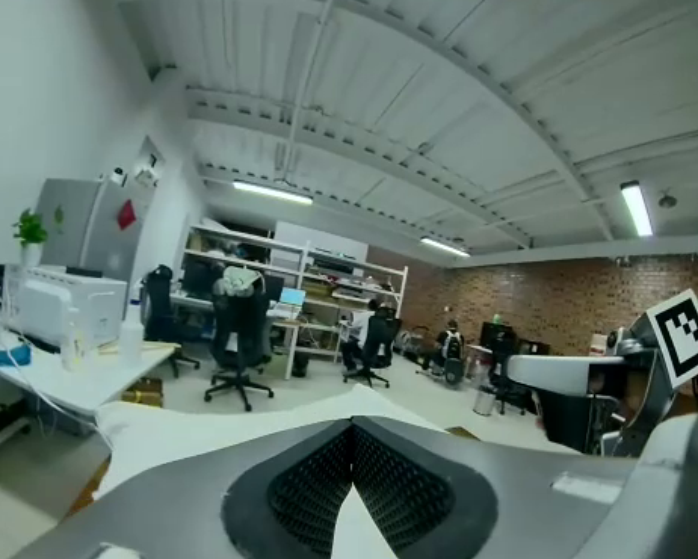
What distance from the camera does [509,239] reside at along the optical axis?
3.91 meters

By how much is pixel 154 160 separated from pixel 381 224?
365.9cm

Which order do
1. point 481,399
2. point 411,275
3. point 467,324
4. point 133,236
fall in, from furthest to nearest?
point 411,275, point 467,324, point 481,399, point 133,236

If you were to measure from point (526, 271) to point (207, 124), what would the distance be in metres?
5.46

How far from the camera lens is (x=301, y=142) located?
7.543 ft

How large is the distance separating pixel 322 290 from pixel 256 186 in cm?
192.6

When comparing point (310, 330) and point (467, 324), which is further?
point (467, 324)

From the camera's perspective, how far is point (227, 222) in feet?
16.30

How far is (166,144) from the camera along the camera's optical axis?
1.69 m

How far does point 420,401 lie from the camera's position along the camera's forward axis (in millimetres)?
2670

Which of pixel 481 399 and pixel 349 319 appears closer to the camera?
pixel 481 399

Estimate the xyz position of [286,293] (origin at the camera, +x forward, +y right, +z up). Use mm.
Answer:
(3145, -889, -199)

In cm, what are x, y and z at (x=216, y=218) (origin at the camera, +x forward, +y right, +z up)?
(464.6, -296.6, 143.1)

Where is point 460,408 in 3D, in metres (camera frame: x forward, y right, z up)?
(2.574, 1.493, -1.689)

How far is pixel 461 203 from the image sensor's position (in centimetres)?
300.2

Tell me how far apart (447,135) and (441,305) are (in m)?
4.31

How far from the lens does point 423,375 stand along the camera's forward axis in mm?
3965

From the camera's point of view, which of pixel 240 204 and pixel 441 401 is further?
pixel 240 204

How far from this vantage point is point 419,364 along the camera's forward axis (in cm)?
475.4

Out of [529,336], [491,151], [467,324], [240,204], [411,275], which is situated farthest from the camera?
[411,275]

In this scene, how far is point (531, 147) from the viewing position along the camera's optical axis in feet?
5.72

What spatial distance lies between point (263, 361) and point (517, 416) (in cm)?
339.0

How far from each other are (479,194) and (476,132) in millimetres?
1193
